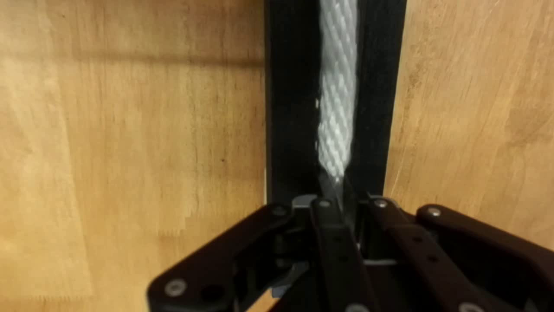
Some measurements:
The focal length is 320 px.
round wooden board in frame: no
